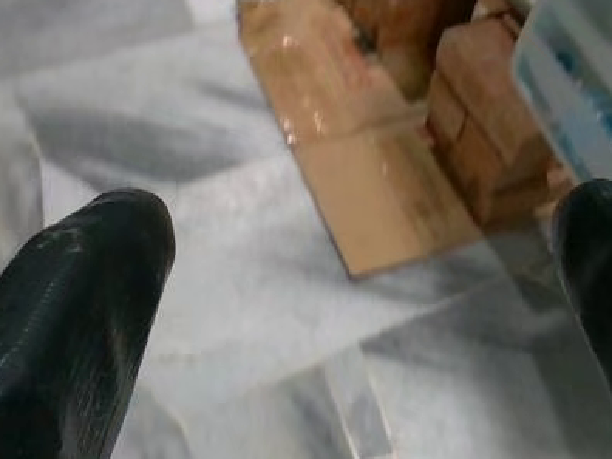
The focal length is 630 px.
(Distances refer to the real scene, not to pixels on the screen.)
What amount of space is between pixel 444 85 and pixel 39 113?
0.620 meters

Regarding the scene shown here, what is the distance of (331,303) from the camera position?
833 millimetres

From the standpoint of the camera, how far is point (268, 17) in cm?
112.3

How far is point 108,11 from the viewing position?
1.113 meters

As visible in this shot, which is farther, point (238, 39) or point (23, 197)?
point (238, 39)

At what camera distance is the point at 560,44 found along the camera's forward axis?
600 mm

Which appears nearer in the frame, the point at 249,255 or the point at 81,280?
the point at 81,280

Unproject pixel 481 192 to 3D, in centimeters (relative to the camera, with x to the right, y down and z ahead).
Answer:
(24.5, -5.2, 87.3)

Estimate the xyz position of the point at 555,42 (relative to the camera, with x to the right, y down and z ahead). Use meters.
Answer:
(0.248, -0.186, 0.605)

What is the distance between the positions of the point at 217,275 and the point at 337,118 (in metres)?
0.327

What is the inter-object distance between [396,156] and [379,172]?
42 mm

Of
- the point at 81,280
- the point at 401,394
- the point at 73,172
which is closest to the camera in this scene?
the point at 81,280

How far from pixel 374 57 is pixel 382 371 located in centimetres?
55.3

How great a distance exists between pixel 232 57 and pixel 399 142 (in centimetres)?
32.6

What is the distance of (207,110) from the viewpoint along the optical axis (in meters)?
0.995

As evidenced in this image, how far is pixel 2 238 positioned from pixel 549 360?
740mm

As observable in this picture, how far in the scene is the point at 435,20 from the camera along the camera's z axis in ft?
3.377

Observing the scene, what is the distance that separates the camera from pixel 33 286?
2.67 inches

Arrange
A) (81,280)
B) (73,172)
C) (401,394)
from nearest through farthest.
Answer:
1. (81,280)
2. (401,394)
3. (73,172)

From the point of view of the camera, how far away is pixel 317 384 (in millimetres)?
778

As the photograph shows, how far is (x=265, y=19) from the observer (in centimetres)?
111.9

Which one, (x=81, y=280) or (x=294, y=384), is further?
(x=294, y=384)

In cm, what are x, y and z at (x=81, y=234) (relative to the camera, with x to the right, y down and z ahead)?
(-2.7, 0.0, 7.8)
